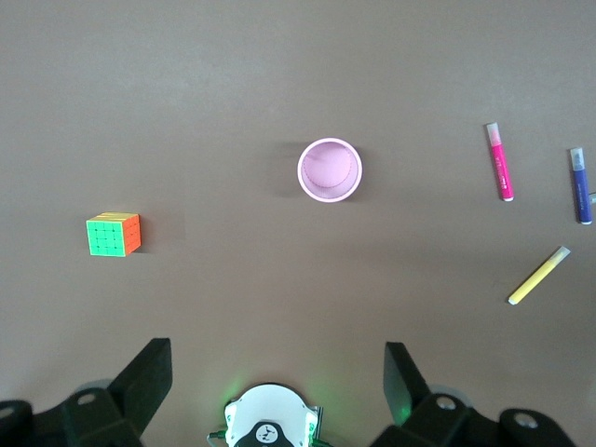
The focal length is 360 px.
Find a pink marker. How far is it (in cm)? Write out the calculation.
Location: (506, 188)
Endpoints: (492, 123), (508, 200)
Span in pixels = sqrt((508 - 492)**2 + (200 - 123)**2) = 79 px
Physical span ~ 12.8 cm
Distance = focal length * physical span / span in pixels = 360 * 12.8 / 79 = 58.3 cm
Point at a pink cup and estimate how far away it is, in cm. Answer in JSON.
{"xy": [330, 165], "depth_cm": 58.9}
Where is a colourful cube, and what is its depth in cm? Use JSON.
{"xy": [113, 232], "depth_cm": 58.2}
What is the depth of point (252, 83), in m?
0.57
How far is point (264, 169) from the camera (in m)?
0.60
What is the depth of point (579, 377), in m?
0.68
